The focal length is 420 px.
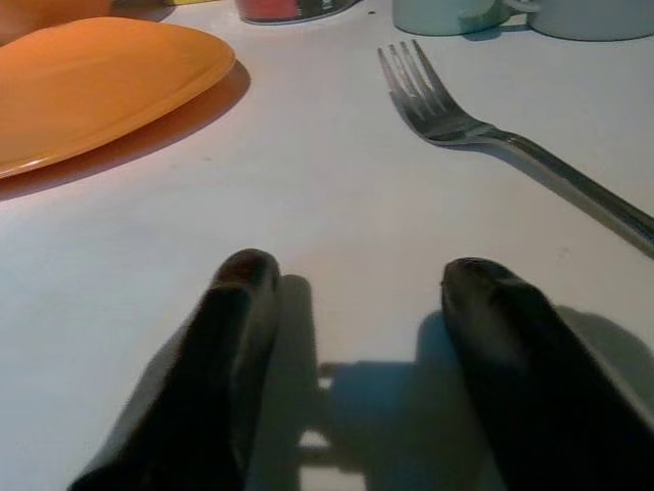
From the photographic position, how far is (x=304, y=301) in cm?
11.6

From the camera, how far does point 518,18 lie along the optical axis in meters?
0.269

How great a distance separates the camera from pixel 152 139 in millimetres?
202

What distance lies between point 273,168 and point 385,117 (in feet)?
0.202

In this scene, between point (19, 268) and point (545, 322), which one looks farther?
point (19, 268)

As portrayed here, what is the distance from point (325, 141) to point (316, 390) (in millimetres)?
117

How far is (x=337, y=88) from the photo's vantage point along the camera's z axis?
0.225 metres

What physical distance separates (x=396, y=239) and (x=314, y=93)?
0.126 m

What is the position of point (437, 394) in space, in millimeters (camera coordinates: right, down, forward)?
(25, 34, 92)

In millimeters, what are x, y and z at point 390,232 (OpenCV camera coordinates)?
(21, -2, 133)

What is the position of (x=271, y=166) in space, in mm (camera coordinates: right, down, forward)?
(-22, -31, 172)

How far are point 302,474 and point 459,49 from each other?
25.0 cm

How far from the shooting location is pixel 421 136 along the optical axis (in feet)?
0.577

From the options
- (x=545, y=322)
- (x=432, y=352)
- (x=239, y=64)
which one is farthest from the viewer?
(x=239, y=64)

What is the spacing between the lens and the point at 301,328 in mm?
109

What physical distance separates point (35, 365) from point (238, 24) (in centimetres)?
33.1

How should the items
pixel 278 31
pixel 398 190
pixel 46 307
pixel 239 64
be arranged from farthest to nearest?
pixel 278 31 > pixel 239 64 > pixel 398 190 > pixel 46 307

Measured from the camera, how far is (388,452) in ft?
0.277

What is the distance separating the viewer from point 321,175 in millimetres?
163

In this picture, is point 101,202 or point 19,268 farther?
point 101,202

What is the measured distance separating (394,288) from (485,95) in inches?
5.15

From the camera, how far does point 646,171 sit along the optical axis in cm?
14.0
